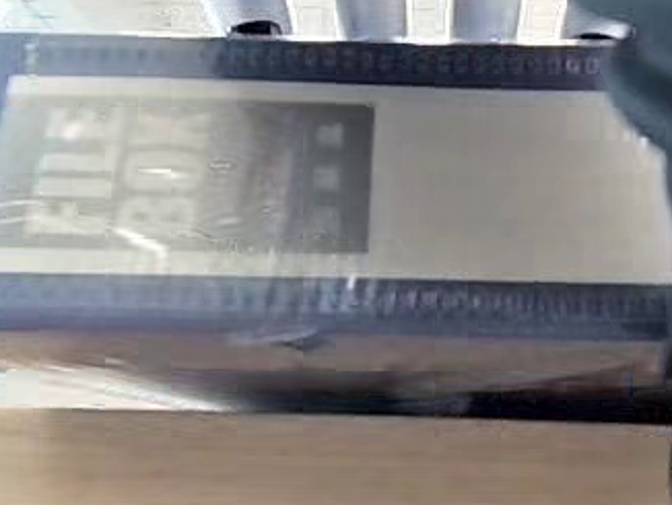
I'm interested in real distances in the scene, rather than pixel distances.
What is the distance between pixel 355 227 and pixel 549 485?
5.4cm

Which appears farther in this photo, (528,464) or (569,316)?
(528,464)

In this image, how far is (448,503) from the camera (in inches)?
3.99

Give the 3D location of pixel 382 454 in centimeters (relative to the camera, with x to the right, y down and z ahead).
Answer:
(0.8, 3.5, 10.9)

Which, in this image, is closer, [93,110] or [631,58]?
[631,58]

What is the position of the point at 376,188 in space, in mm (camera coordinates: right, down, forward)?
(7, -10, 99)

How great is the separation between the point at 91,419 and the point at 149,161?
46mm

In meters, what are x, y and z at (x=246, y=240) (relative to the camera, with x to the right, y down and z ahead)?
(-0.013, -0.002, 0.098)

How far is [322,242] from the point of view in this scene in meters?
0.096

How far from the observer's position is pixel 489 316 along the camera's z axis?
8.7 cm

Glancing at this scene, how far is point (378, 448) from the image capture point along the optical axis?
0.110 meters

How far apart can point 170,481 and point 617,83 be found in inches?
3.71

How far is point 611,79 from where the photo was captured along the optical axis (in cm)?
5.7

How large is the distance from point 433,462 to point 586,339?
0.037 meters

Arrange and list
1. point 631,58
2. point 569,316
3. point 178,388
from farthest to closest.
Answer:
point 178,388, point 569,316, point 631,58

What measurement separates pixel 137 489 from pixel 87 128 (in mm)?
59

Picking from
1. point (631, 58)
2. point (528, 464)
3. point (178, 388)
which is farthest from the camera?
point (178, 388)

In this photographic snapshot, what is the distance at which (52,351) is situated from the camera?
114 millimetres

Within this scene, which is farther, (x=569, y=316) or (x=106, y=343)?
(x=106, y=343)

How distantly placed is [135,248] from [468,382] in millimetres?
61

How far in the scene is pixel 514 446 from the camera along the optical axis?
0.407 ft

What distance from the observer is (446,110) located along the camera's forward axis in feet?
0.333

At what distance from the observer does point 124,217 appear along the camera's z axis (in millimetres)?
103
